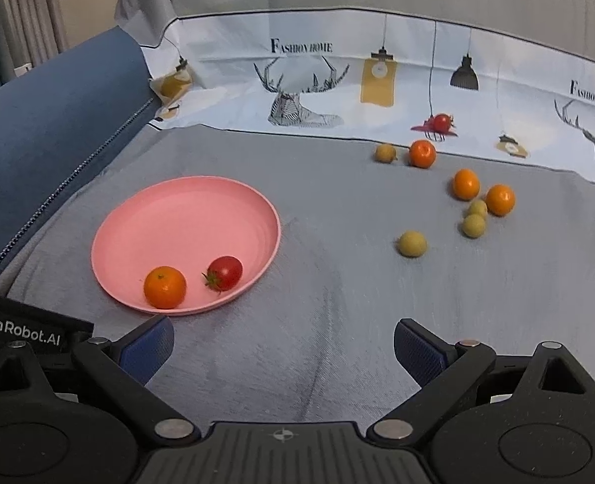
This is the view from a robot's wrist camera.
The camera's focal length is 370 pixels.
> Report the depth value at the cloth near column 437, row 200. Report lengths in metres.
0.45 metres.
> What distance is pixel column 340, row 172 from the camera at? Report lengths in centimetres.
49 centimetres.
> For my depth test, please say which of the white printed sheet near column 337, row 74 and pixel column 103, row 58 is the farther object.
The white printed sheet near column 337, row 74.
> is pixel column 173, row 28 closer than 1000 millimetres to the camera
Yes.
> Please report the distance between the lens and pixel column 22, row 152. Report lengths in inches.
14 inches.
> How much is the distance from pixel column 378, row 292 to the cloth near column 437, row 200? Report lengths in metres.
0.18 metres.
